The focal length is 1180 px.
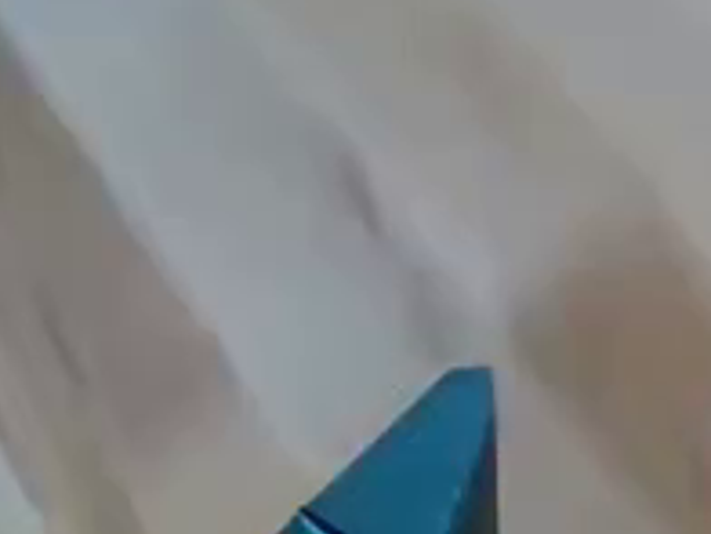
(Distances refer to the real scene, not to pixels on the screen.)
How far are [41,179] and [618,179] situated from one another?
0.123m

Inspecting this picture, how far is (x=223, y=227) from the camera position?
25.0cm

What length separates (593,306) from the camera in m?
0.225

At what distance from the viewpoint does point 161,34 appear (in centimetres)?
27.6

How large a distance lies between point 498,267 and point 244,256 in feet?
0.171

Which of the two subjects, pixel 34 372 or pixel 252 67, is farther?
pixel 252 67

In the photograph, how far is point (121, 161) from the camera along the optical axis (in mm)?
262

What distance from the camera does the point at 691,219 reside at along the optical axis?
0.229m

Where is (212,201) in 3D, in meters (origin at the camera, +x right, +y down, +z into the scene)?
(-0.029, -0.014, 0.253)

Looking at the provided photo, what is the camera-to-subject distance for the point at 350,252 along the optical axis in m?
0.241

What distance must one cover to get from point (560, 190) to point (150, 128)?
0.298 feet

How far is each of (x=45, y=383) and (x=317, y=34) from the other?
3.72 inches

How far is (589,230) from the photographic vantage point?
233mm

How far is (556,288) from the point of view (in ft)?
0.750

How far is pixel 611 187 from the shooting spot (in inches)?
9.30

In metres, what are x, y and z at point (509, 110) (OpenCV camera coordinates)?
(0.034, -0.034, 0.249)

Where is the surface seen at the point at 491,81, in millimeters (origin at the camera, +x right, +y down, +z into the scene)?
(30, -40, 253)

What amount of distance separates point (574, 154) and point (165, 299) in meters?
0.088

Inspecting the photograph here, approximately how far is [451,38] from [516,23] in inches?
0.59
